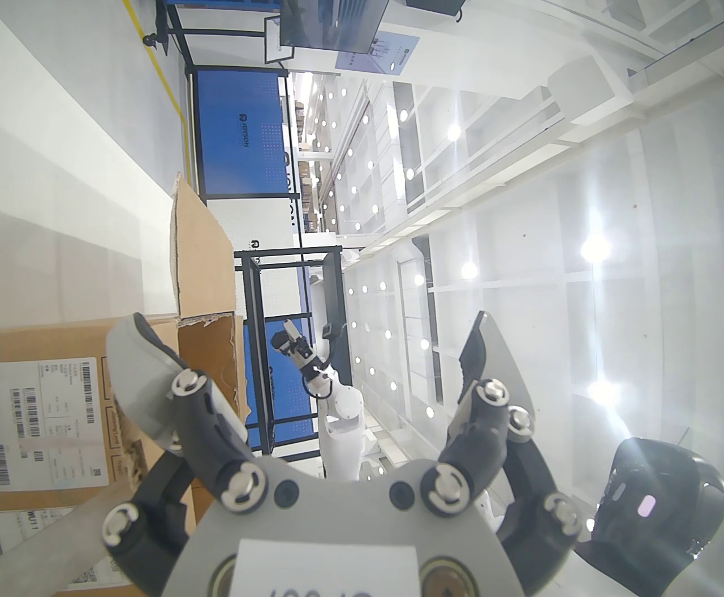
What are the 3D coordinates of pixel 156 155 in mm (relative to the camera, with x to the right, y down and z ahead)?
(-1493, -1171, 2051)

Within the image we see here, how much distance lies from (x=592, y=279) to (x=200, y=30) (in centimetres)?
412.7

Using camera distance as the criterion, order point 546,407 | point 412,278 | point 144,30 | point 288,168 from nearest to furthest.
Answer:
1. point 144,30
2. point 546,407
3. point 288,168
4. point 412,278

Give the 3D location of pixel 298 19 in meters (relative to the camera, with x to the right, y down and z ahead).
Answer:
(-0.383, -2.303, 2.038)

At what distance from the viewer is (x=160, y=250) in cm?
56.7

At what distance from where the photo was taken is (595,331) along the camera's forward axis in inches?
85.94

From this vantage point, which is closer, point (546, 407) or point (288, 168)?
point (546, 407)

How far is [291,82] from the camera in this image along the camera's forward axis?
127.23 inches

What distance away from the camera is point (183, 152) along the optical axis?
8.890ft

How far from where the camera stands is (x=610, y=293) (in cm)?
205.7

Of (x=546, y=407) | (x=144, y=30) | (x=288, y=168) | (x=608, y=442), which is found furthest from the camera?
(x=288, y=168)

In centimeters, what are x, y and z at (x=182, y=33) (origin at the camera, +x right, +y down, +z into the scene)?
(-148.9, -246.5, 223.9)

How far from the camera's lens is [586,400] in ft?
7.444

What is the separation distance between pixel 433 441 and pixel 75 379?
547.6 cm

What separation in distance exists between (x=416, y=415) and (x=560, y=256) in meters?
3.709

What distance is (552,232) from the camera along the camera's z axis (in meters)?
2.565

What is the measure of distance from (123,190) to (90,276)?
0.595 ft

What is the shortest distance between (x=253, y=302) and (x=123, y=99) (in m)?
1.730

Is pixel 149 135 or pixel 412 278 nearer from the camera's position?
pixel 149 135

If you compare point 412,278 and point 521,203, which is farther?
point 412,278

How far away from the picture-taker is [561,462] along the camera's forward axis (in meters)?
2.504

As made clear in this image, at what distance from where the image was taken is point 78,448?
0.592 feet

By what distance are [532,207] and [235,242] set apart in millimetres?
3259
